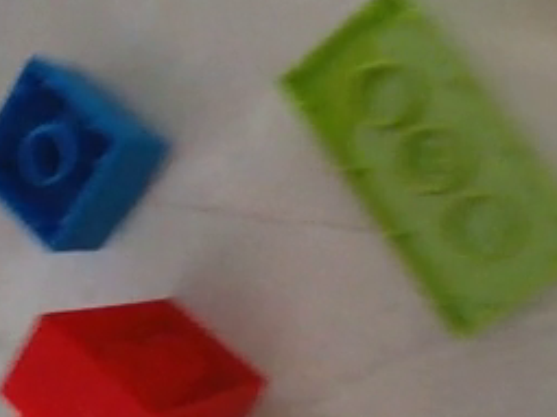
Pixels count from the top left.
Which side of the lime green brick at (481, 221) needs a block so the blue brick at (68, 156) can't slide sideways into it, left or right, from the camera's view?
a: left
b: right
a: left
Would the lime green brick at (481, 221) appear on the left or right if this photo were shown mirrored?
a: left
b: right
a: left
